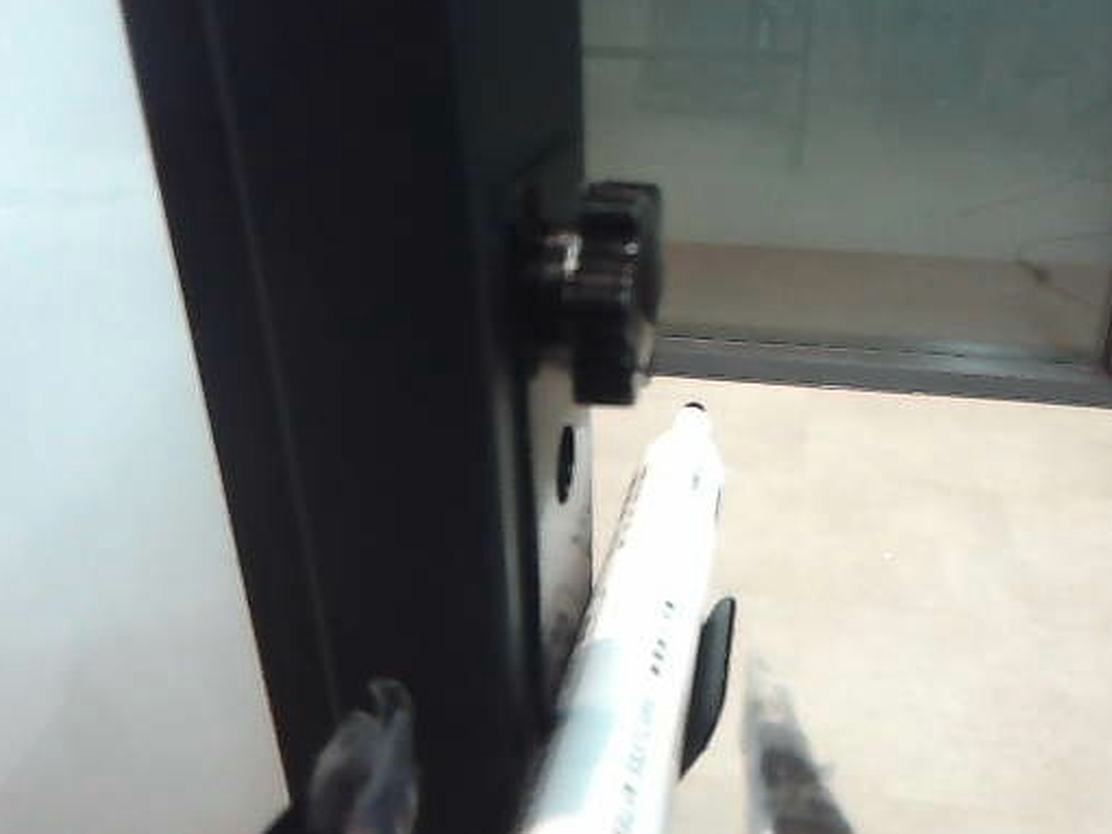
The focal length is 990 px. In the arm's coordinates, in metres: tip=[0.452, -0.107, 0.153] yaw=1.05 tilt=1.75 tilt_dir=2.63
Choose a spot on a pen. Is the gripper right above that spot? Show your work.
Pen: pixel (640, 658)
Where the gripper would land: (575, 765)
Gap right in the picture ~ 0.006 m
Gap up in the picture ~ 0.016 m
Picture right, in the arm's axes = (cos(yaw), sin(yaw)) = (cos(1.05), sin(1.05)) = (0.498, 0.867)
Picture up, in the arm's axes = (-sin(yaw), cos(yaw)) = (-0.867, 0.498)
Move = gap right * picture right + gap up * picture up = 0.006 * (0.498, 0.867) + 0.016 * (-0.867, 0.498) = (-0.011, 0.013) m
Target = tip + move = (0.452, -0.107) + (-0.011, 0.013) = (0.441, -0.094) m
Length of the move = sqrt((-0.011)**2 + 0.013**2) = 0.017 m
Lined up (within 0.02 m)? 0.017 < 0.02, so yes
